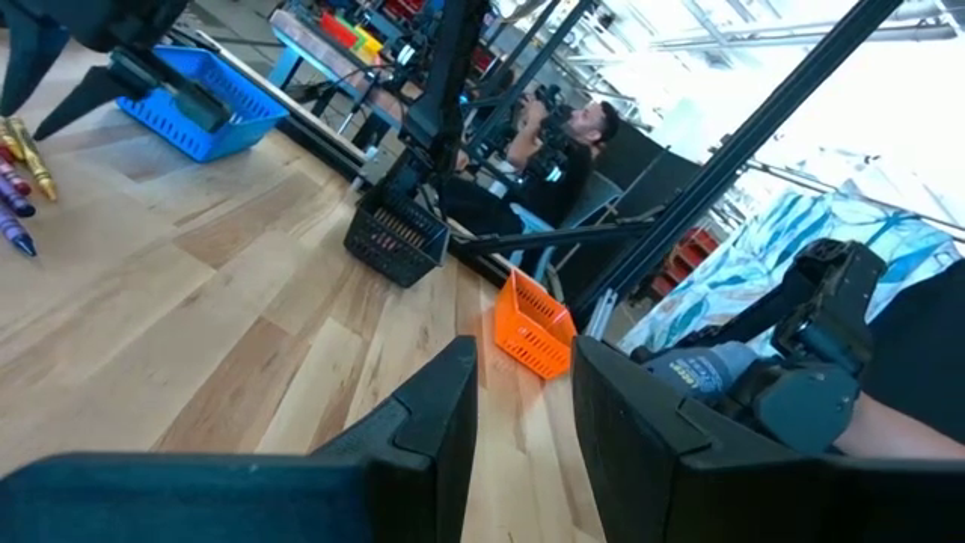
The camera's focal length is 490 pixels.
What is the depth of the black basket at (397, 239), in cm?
52.4
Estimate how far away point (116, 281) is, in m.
0.299
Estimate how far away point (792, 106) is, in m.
0.652
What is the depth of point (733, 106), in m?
3.883
